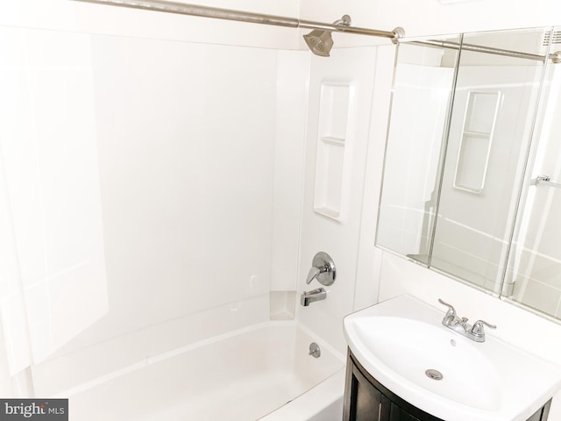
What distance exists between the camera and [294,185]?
2178 mm

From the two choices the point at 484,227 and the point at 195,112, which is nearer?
the point at 484,227

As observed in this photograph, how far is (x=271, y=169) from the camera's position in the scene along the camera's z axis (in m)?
2.14

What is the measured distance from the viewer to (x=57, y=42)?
1.53 metres

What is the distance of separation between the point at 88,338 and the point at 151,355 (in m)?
0.30

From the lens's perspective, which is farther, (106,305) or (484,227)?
(106,305)

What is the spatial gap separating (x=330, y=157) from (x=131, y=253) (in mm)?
954

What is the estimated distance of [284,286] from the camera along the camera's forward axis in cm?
230

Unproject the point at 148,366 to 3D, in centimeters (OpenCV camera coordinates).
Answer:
(-59, 70, 201)

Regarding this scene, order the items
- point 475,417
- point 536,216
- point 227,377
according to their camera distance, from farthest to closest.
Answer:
1. point 227,377
2. point 536,216
3. point 475,417

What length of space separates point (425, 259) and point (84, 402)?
59.1 inches

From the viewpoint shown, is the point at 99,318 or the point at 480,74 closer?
the point at 480,74

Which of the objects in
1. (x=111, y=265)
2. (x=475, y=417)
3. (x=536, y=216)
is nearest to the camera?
(x=475, y=417)

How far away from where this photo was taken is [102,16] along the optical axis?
1.61 m

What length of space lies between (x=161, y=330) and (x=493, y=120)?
1.59 meters

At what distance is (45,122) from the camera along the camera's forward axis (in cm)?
157

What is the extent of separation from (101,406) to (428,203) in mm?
1589

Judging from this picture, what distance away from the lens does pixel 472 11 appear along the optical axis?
4.49ft

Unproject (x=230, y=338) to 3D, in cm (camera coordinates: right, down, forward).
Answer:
(-25, 64, 222)

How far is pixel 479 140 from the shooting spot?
4.71ft

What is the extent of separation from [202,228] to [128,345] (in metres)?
0.60

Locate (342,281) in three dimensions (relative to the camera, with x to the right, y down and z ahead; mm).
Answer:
(276, 319, 2002)

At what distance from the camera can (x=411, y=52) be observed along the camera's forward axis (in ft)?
5.16
